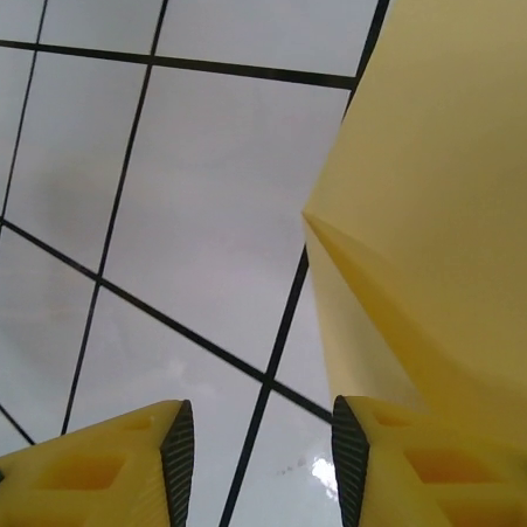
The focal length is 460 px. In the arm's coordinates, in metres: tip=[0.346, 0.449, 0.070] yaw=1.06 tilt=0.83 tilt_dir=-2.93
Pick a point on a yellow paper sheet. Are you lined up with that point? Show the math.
Yellow paper sheet: at (467, 206)
Going straight down, the gripper lands at: (368, 384)
Error right in the image ~ 0.031 m
Error up in the image ~ 0.048 m
Image right, in the arm's axes = (cos(yaw), sin(yaw)) = (cos(1.06), sin(1.06)) = (0.489, 0.872)
Image up, in the arm's axes = (-sin(yaw), cos(yaw)) = (-0.872, 0.489)
Move = error right * image right + error up * image up = 0.031 * (0.489, 0.872) + 0.048 * (-0.872, 0.489) = (-0.027, 0.051) m
New position = tip + move = (0.346, 0.449) + (-0.027, 0.051) = (0.319, 0.500) m
Distance to move = sqrt((-0.027)**2 + 0.051**2) = 0.058 m
Lined up (within 0.02 m)? 0.058 >= 0.02, so no
